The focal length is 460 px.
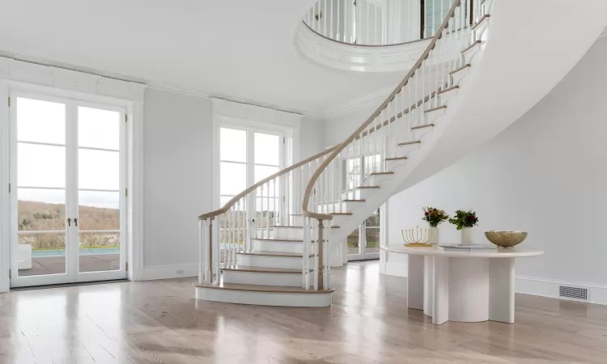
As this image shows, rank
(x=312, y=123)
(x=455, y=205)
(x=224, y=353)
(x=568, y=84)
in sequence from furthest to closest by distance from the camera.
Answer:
1. (x=312, y=123)
2. (x=455, y=205)
3. (x=568, y=84)
4. (x=224, y=353)

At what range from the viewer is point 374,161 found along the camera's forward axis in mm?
5652

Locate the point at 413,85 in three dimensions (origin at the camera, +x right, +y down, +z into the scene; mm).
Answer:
(1592, -1404, 6621)

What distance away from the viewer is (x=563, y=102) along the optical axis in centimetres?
527

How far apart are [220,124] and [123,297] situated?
3358 mm

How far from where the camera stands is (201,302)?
4.88 m

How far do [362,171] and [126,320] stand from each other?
3135 millimetres

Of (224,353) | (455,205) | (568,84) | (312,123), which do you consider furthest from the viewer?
(312,123)

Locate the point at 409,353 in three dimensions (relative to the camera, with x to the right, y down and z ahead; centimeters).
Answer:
(72, 118, 312)

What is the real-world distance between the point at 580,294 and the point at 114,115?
6.41m

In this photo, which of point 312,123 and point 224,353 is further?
point 312,123

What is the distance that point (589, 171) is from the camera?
503cm

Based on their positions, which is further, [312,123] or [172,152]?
[312,123]

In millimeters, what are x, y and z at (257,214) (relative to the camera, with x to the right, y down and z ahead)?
(-758, 543, 7555)

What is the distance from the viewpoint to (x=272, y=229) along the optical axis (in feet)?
20.5

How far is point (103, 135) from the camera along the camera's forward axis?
6.52 m

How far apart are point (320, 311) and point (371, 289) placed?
4.83 feet

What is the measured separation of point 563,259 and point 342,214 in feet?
8.37

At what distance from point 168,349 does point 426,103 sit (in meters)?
4.08

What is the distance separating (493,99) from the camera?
14.8 ft

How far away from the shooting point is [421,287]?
15.0 ft

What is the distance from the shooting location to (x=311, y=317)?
4.21 metres

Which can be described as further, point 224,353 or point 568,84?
point 568,84
